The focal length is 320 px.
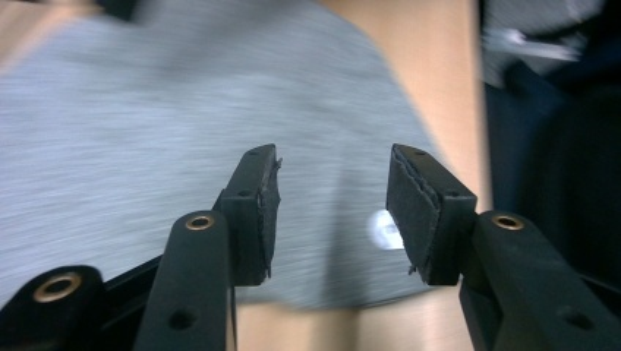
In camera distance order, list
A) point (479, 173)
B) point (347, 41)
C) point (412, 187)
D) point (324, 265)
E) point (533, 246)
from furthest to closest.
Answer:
point (347, 41) → point (479, 173) → point (324, 265) → point (412, 187) → point (533, 246)

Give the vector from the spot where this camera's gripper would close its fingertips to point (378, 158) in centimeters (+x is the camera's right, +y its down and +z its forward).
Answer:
(2.7, -1.1, 6.2)

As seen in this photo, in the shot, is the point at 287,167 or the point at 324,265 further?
the point at 287,167

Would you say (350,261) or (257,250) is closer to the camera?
(257,250)

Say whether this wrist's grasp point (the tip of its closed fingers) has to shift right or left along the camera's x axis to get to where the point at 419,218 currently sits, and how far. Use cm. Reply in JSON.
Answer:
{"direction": "right", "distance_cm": 2.0}

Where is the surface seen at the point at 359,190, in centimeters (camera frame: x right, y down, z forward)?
(2.5, 0.8, 16.6)

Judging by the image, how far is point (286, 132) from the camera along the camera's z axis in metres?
0.179

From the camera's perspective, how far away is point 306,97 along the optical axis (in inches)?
7.47

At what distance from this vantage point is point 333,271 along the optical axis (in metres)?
0.147

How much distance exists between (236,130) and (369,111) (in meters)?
0.078

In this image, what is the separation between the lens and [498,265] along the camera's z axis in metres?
0.061

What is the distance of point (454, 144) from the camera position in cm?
17.6

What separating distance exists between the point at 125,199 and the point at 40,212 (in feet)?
0.132

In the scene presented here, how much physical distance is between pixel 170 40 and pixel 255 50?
0.193ft

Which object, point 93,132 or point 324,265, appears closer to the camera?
point 324,265

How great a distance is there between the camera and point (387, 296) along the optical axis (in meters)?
0.141

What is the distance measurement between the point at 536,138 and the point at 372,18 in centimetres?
16.0

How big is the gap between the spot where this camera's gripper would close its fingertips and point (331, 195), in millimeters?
54

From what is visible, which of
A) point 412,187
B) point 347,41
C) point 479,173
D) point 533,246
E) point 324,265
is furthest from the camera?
point 347,41

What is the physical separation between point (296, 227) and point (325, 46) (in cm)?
12.3

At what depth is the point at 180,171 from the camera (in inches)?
6.55

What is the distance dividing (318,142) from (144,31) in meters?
0.149

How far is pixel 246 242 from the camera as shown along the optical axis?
8.1cm

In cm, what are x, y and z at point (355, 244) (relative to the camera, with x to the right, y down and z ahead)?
(2.1, 3.3, 15.3)

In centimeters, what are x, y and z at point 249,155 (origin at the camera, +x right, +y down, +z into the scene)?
(-1.9, -0.6, 10.1)

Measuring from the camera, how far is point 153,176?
0.164 meters

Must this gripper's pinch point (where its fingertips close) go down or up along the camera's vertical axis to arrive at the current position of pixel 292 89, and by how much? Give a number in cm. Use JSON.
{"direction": "up", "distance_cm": 5.4}
